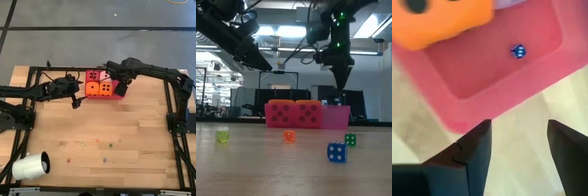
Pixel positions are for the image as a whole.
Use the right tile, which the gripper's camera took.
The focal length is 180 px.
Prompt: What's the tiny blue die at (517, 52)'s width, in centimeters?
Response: 1.8 centimeters

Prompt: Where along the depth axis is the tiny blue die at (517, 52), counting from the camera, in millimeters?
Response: 222 millimeters

